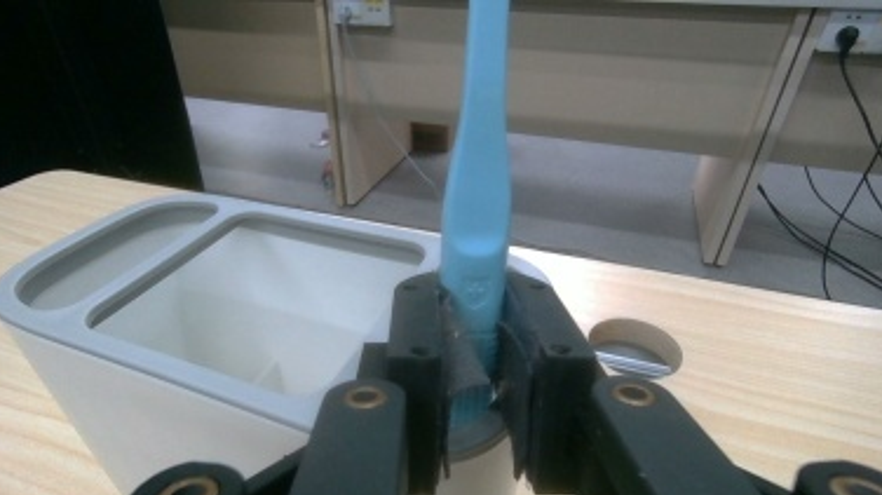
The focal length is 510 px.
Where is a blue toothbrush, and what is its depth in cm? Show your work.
Position in the image: (479, 191)
Opposite edges: (448, 182), (509, 187)
Size in the image = sqrt((509 - 448)^2 + (187 - 182)^2) = 61 px
Physical size: about 1.1 cm
Distance from the camera = focal length * physical size / size in the image = 510 * 1.1 / 61 = 9.2 cm
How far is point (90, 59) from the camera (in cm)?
115.7
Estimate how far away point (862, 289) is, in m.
1.409
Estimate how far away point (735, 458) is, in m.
0.228
